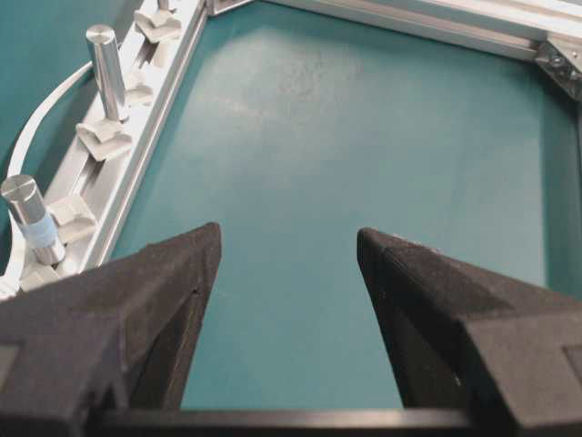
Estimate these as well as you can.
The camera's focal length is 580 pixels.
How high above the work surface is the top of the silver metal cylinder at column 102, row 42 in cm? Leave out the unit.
7.9
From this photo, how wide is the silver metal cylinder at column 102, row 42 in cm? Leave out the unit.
1.1
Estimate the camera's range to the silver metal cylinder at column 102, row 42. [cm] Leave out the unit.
23.8
